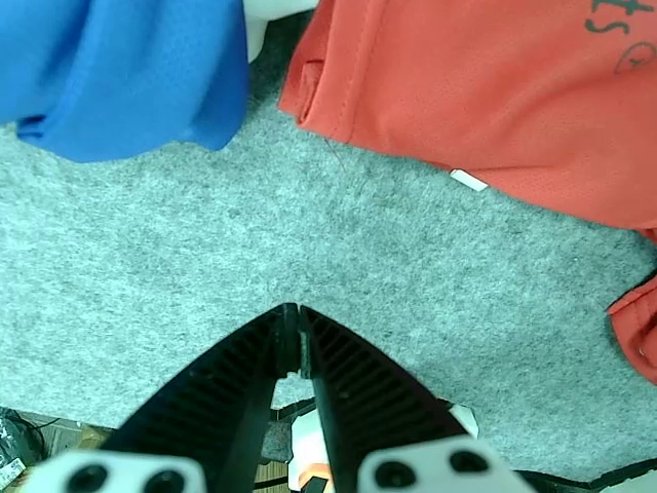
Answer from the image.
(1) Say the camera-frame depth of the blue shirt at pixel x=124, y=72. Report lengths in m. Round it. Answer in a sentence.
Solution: In camera coordinates, the blue shirt at pixel x=124, y=72 has a depth of 0.09 m.
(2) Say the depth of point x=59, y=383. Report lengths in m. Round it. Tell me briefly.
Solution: In camera coordinates, point x=59, y=383 has a depth of 0.24 m.
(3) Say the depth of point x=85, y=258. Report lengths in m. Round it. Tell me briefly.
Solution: In camera coordinates, point x=85, y=258 has a depth of 0.20 m.
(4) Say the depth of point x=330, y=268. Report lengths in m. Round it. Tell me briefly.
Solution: In camera coordinates, point x=330, y=268 has a depth of 0.20 m.
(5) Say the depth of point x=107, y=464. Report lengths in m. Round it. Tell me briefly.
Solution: In camera coordinates, point x=107, y=464 has a depth of 0.07 m.
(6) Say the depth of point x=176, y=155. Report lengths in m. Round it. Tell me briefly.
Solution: In camera coordinates, point x=176, y=155 has a depth of 0.17 m.
